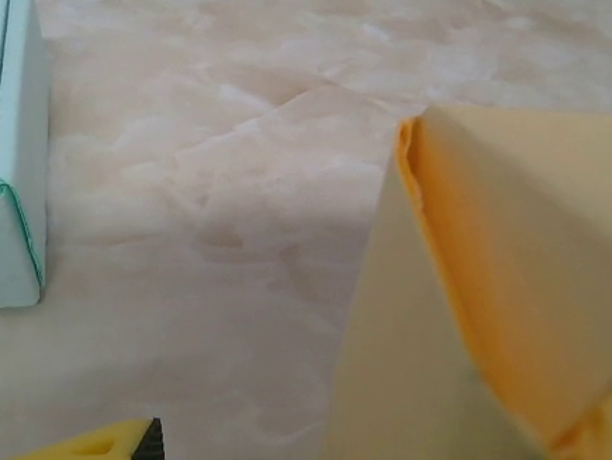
[request] Has the surface at (464, 0) got more than 9.3 in of space between it and the camera? True or false?
[reply] true
[request] In this photo, does the surface at (367, 93) lie less than 7 in from the point the shot was taken from? True or false?
[reply] false
[request] Need depth of the surface at (66, 18) from the camera. Report lengths in inches. Answer in a sentence.
[reply] In camera coordinates, the surface at (66, 18) has a depth of 9.7 in.
[request] Guess how far the surface at (533, 94) is from the lens. Report lengths in inches. Tell me briefly.
[reply] The surface at (533, 94) is at a depth of 9.9 in.
[request] I'd like the distance from the camera to the surface at (321, 220). Report lengths in inches. Answer in a sentence.
[reply] The estimated depth of the surface at (321, 220) from the camera is 7.3 in.
[request] The surface at (321, 220) and the surface at (187, 82): distance? Report lengths in inches. Answer in a sentence.
[reply] The vector from the surface at (321, 220) to the surface at (187, 82) has a length of 3.5 in.
[request] How far would I have to move to get from the surface at (464, 0) to the surface at (66, 18) in a straight line? Report lengths in inches. Answer in a sentence.
[reply] As the crow flies, the surface at (464, 0) to the surface at (66, 18) is 8.0 in.
